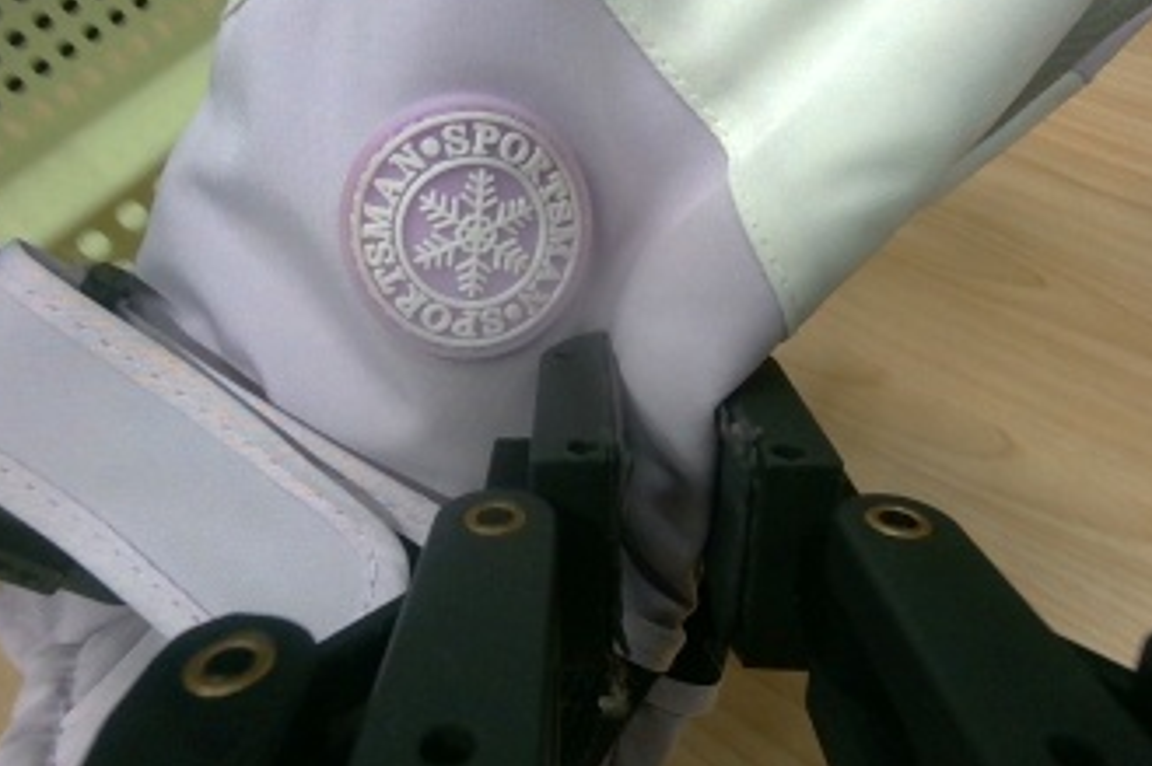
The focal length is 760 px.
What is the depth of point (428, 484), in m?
0.098
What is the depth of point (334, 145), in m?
0.093
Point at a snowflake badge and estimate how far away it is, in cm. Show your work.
Pixel: (467, 201)
Edge pixels: (369, 152), (565, 299)
Size in pixels = sqrt((565 - 369)^2 + (299 - 152)^2) = 245 px
Real size: about 3.0 cm
Depth = focal length * real size / size in pixels = 760 * 3.0 / 245 = 9.3 cm
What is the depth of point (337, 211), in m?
0.094
